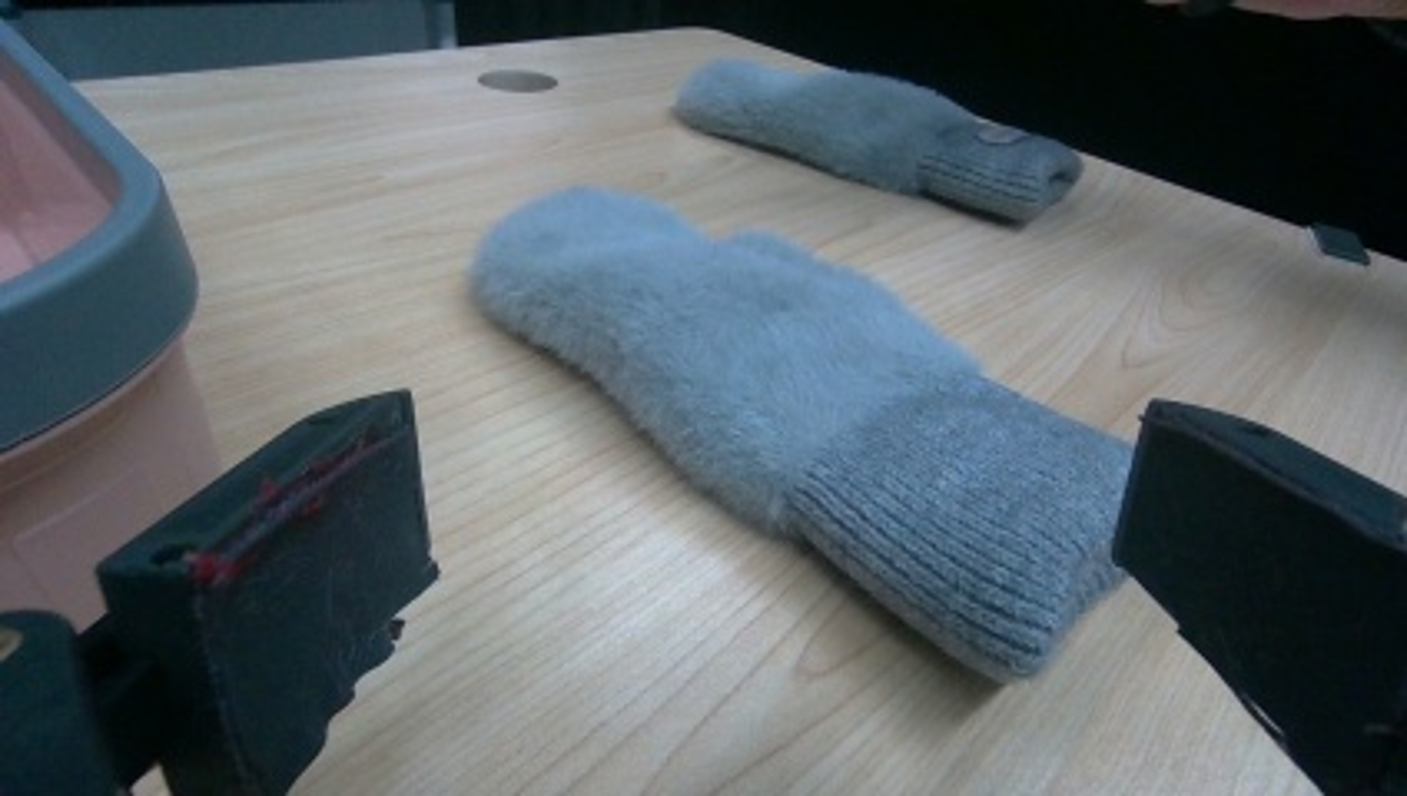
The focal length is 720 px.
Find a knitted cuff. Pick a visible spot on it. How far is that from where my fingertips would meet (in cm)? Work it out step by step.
Where the fingertips would meet: pixel (765, 446), depth ≈ 11.4 cm
Knitted cuff: pixel (954, 502), depth ≈ 15.2 cm
Ahead = object depth − fingertip depth = 15.2 − 11.4 = 3.8 cm
Right of the fingertips ≈ 4.3 cm
Down from the fingertips ≈ 1.4 cm
Distance = √(ahead² + right² + down²) = √(3.8² + 4.3² + 1.4²) = 5.9 cm
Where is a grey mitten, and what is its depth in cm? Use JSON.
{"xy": [824, 412], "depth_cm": 18.1}
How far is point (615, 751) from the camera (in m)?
0.134
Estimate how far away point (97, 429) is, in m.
0.090
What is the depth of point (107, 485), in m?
0.094
